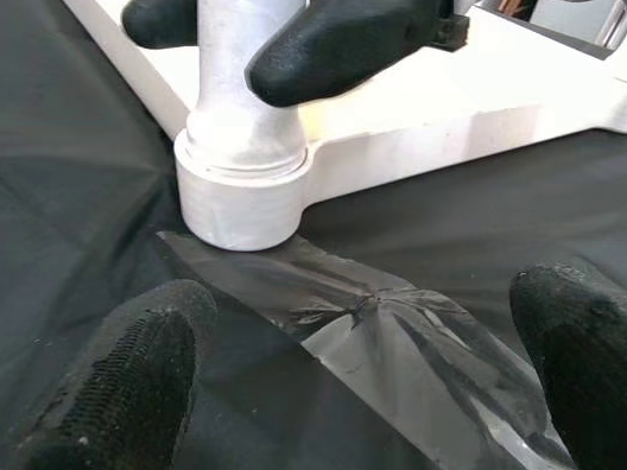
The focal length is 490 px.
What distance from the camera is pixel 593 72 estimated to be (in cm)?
42.9

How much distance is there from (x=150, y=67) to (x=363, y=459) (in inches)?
8.95

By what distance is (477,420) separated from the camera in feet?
0.56

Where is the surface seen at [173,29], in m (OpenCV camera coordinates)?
(-0.053, -0.079, 0.187)

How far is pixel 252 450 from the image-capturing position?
0.15 m

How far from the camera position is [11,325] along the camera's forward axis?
0.540 ft

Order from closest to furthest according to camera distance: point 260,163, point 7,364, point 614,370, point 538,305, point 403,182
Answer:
point 614,370
point 538,305
point 7,364
point 260,163
point 403,182

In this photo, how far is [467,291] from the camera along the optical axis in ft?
0.73

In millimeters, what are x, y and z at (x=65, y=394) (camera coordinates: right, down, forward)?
(-33, 21, 65)

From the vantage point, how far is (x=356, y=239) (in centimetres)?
23.9

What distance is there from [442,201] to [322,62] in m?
0.16

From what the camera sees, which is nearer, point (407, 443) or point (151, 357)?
point (151, 357)

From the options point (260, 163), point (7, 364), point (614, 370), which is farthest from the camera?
point (260, 163)

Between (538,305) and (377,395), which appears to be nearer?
(538,305)

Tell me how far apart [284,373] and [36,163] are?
15.9 centimetres

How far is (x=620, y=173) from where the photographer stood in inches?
14.33

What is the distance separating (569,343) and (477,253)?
6.91 inches

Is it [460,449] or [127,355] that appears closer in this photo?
[127,355]

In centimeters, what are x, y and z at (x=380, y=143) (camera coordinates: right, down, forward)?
(3.6, -4.9, 25.5)

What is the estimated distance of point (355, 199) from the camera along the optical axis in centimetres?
26.8

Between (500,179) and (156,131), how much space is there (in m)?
0.22

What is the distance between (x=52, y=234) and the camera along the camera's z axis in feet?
0.66

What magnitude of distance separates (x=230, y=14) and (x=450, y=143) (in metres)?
0.18
